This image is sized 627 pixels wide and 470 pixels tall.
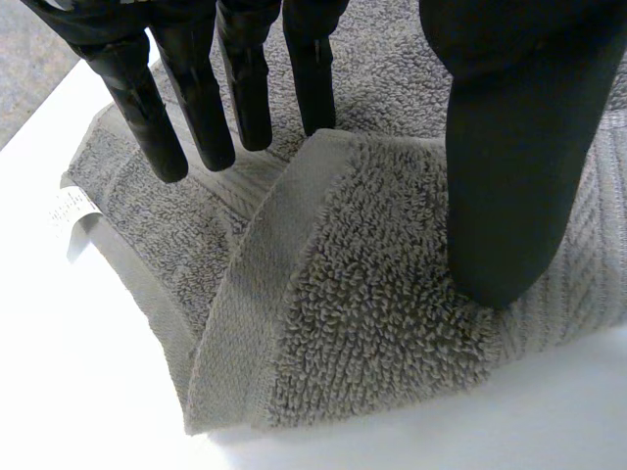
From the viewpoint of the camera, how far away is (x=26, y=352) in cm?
24.2

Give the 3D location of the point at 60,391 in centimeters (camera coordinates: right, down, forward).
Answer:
(-13.8, 8.3, 20.7)

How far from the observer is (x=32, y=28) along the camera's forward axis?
1.551 ft

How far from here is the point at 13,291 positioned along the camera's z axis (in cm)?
29.1

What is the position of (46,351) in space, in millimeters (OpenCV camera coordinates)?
(-163, 69, 231)

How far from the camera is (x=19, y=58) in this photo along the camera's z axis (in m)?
0.476

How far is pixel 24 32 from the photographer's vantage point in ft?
1.537

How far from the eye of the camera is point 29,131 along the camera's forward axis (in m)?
0.470

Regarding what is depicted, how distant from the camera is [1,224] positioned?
0.370m

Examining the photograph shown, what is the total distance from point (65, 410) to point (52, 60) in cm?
48.8

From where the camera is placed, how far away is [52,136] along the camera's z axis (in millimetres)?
417

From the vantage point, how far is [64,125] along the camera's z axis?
0.417 metres

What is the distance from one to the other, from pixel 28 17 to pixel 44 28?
0.017 meters

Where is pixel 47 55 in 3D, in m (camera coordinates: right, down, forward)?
(-0.344, -0.236, 0.491)
